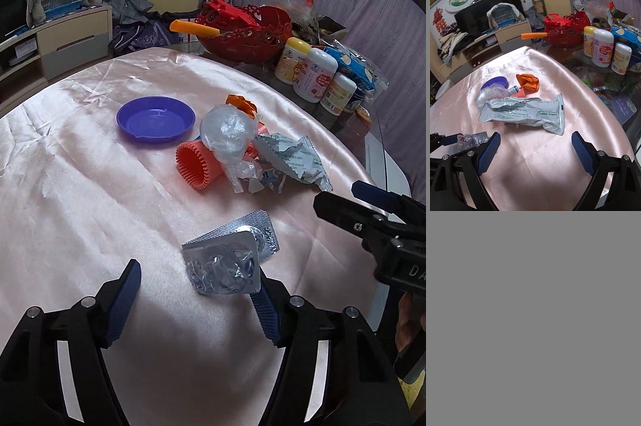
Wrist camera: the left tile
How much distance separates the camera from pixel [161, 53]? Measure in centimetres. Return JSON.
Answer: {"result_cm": 27.4}
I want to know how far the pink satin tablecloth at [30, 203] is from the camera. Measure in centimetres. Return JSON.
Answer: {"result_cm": 12.0}
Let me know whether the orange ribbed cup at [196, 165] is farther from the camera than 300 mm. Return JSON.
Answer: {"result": false}
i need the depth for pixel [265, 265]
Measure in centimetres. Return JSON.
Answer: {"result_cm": 14.4}
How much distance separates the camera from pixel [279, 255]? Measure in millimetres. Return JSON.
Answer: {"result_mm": 150}
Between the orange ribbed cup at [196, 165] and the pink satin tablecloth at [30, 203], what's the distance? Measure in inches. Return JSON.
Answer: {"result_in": 5.9}
